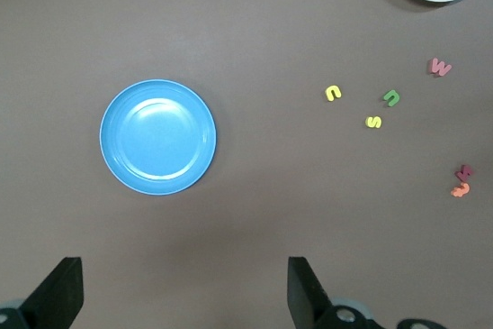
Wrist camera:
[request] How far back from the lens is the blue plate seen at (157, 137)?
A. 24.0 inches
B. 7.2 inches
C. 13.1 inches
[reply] A
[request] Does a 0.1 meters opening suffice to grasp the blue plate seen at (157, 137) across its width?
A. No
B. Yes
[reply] A
